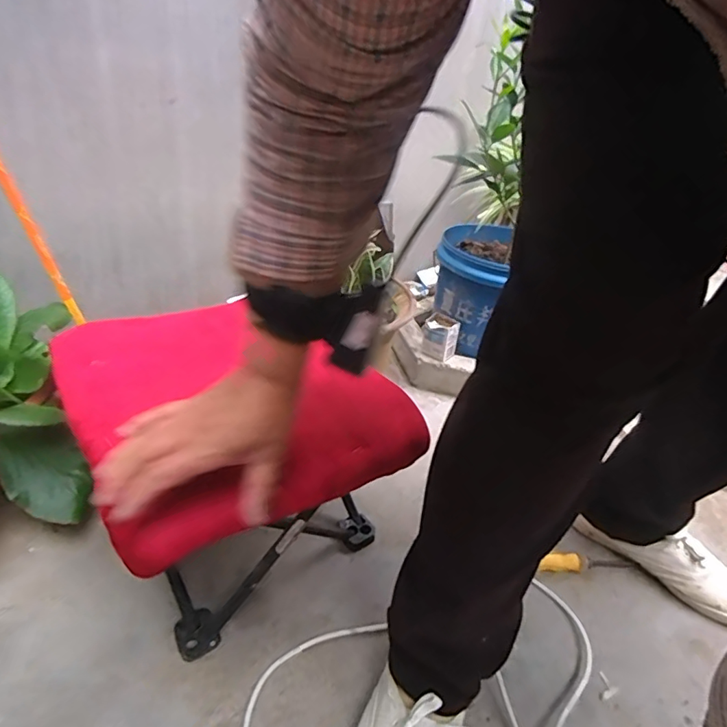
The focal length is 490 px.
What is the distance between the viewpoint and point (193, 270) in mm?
909

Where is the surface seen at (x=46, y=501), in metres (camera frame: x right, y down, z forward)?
(-0.382, 0.166, 0.594)

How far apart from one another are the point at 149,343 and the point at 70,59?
415 mm

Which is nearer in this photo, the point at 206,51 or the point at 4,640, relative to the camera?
the point at 4,640

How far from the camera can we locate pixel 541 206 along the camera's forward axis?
35.8 cm

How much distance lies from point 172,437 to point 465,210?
0.999 metres

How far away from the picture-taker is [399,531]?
695 mm

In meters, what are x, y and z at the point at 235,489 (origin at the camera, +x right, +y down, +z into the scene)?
(-0.098, 0.097, 0.379)

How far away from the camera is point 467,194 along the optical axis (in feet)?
3.691

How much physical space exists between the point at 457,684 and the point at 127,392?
1.375ft

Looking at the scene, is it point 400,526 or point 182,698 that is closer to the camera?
point 182,698

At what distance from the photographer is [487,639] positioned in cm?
44.7

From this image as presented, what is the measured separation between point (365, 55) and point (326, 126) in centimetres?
5.2

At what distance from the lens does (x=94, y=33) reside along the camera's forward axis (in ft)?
2.158

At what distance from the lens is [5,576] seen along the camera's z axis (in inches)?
23.27

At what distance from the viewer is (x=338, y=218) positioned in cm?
32.5

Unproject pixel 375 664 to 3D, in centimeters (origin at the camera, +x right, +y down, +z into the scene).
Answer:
(1.3, 33.0, 54.0)

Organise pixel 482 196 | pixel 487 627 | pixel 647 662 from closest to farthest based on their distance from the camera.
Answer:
pixel 487 627
pixel 647 662
pixel 482 196

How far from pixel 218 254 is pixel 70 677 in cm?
66.8

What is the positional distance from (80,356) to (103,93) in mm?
409

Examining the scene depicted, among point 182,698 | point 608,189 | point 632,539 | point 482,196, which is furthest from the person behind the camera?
point 482,196

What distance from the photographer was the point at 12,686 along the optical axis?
19.70 inches

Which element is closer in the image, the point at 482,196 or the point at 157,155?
the point at 157,155
